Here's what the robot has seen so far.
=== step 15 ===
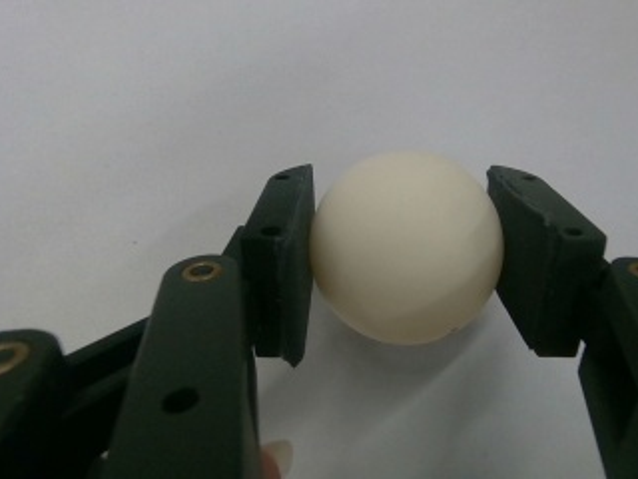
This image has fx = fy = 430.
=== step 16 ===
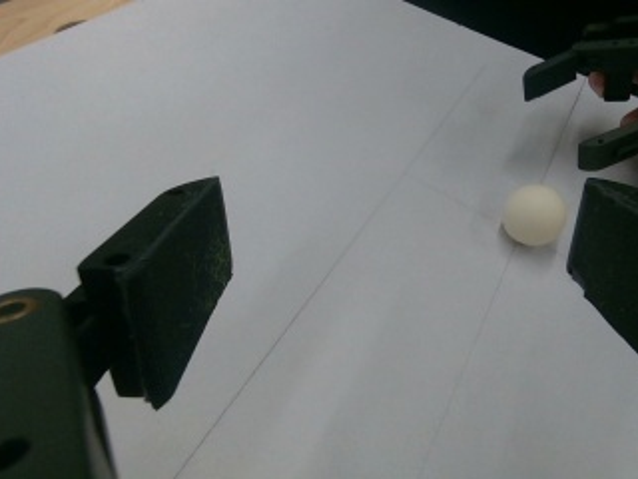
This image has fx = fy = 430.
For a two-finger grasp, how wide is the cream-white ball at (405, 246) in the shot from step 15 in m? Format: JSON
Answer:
{"result_m": 0.036}
